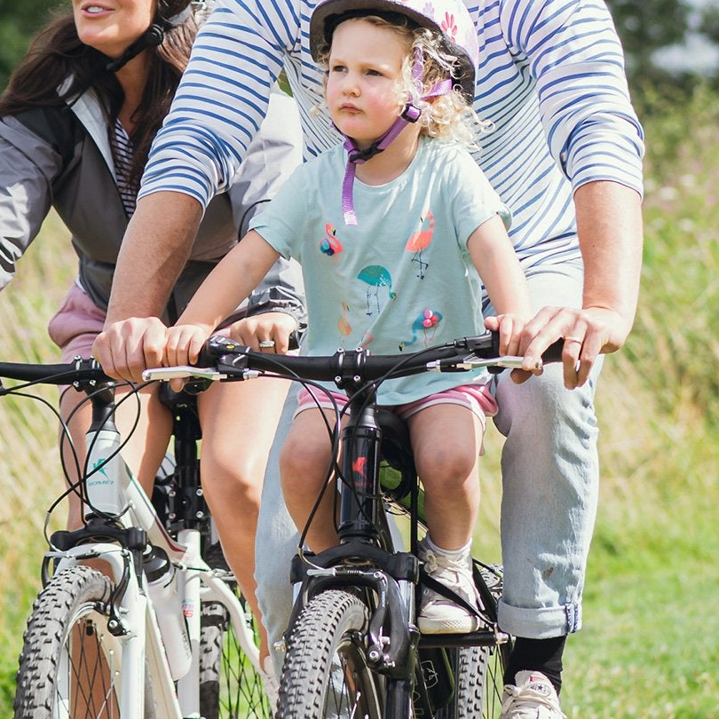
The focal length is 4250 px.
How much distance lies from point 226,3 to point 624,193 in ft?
3.94

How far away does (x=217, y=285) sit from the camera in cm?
743

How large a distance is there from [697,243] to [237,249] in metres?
16.2

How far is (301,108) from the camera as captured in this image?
8.22 m

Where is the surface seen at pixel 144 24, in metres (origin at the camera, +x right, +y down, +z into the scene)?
(-0.46, -0.71, 9.03)

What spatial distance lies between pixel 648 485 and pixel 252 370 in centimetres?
1310

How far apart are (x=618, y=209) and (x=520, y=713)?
975mm

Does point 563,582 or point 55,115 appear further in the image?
point 55,115

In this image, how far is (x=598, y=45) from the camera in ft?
24.9

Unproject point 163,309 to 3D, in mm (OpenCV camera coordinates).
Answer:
(-378, -97, 8198)

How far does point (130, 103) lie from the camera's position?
364 inches

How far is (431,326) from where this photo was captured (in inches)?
290

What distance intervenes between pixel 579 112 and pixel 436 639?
3.16 feet

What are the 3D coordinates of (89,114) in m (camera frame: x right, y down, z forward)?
(-0.58, -0.53, 9.17)

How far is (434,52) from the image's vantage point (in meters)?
7.20

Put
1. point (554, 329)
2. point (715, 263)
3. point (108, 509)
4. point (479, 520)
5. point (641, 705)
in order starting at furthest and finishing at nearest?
point (715, 263) > point (479, 520) > point (641, 705) > point (108, 509) > point (554, 329)

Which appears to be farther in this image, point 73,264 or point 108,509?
point 73,264

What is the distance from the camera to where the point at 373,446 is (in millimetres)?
7151

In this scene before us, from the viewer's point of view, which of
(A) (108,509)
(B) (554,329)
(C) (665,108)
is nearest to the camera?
(B) (554,329)

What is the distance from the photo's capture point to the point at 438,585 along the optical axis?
752 cm

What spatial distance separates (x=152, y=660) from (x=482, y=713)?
0.74 metres

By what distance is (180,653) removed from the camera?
27.3 ft

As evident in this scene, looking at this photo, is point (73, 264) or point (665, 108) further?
point (665, 108)
